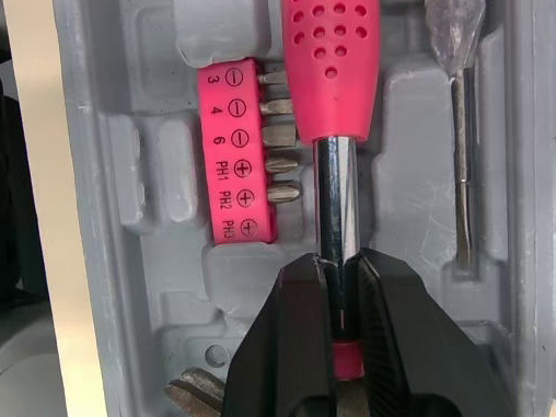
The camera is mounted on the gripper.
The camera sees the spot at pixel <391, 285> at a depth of 0.078 metres.
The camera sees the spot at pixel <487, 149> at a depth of 0.102 metres.
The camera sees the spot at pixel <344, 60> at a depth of 0.091 metres.
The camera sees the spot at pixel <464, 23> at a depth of 0.102 metres.
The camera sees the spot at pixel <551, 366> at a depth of 0.101 metres.
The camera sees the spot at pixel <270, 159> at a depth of 0.114 metres.
